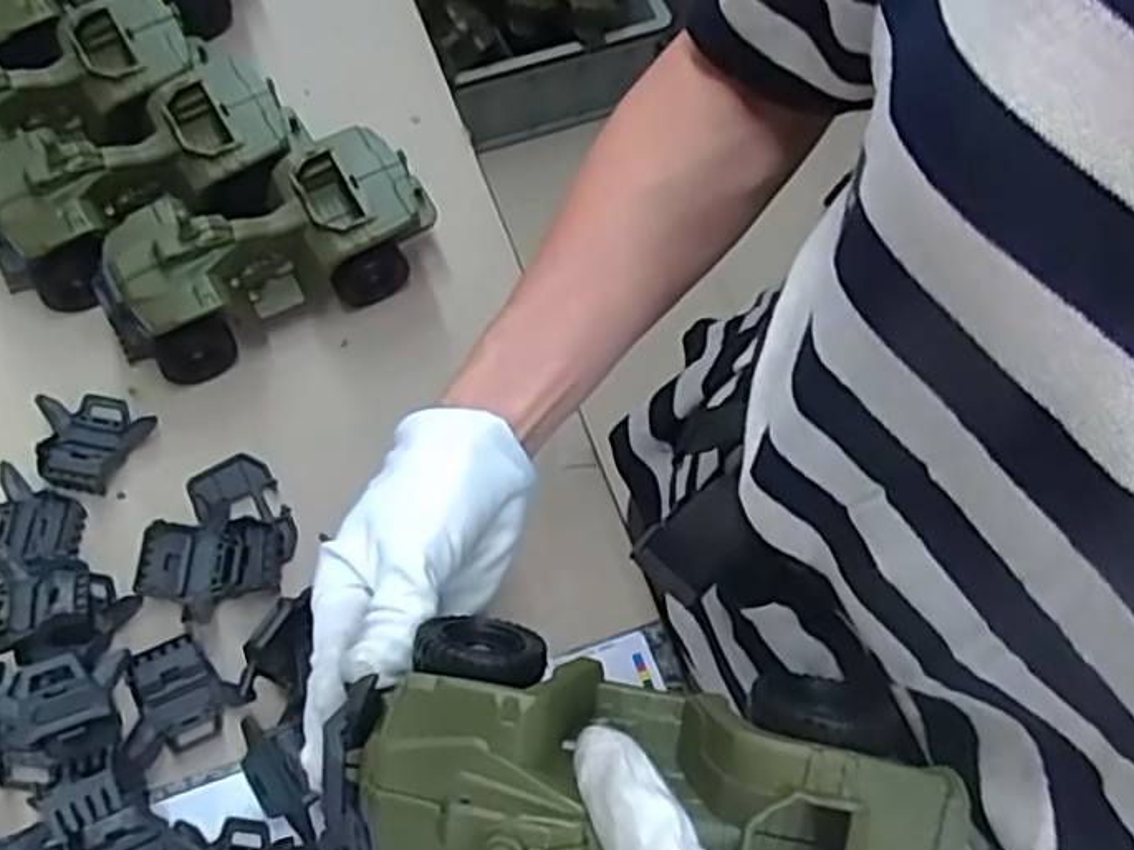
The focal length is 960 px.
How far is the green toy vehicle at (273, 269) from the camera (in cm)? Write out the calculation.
Edges: (110, 323), (418, 180)
Actual size ~ 19.8 cm
Apparent size = sqrt((418 - 110)**2 + (323 - 180)**2) = 340 px
Distance from the camera = focal length * actual size / apparent size = 960 * 19.8 / 340 = 55.9 cm
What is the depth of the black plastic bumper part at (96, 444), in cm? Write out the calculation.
Edges: (36, 444), (142, 444)
Actual size ~ 6.0 cm
Apparent size = 142 - 36 = 106 px
Distance from the camera = focal length * actual size / apparent size = 960 * 6.0 / 106 = 54.3 cm
